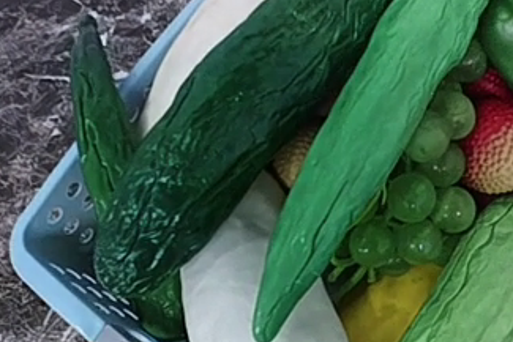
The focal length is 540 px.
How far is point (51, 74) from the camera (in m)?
0.354
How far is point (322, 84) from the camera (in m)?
0.187
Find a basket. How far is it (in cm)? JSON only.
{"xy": [56, 227], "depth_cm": 24.3}
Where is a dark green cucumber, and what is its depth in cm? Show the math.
Location: (289, 57)
Edge pixels: (196, 68), (283, 143)
Size in the image = sqrt((283 - 196)**2 + (143 - 68)**2) = 115 px
True size ~ 4.1 cm
Distance = focal length * true size / size in the image = 540 * 4.1 / 115 = 19.3 cm
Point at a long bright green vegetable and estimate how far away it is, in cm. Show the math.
Location: (423, 33)
Edge pixels: (354, 72), (423, 114)
Size in the image = sqrt((423 - 354)**2 + (114 - 72)**2) = 81 px
True size ~ 2.7 cm
Distance = focal length * true size / size in the image = 540 * 2.7 / 81 = 18.0 cm
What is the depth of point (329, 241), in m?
0.163
